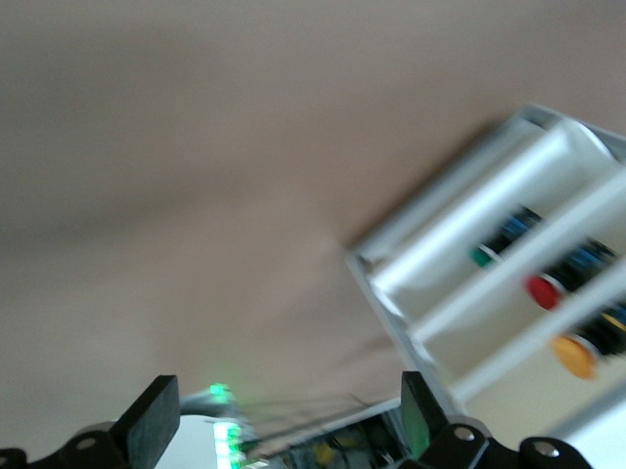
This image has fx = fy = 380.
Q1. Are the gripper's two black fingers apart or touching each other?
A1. They are apart, with a wide gap between them.

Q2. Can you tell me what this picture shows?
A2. It is a blurry, tilted view past two black gripper fingers, showing a pale rack holding three dark items with green, red and orange ends, a glowing green light and a plain brownish surface.

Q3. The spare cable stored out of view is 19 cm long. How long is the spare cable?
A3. The spare cable is 19 cm long.

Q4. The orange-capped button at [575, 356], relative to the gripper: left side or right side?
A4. right

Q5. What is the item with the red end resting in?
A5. It is in the pale rack, between the items with the green and orange ends.

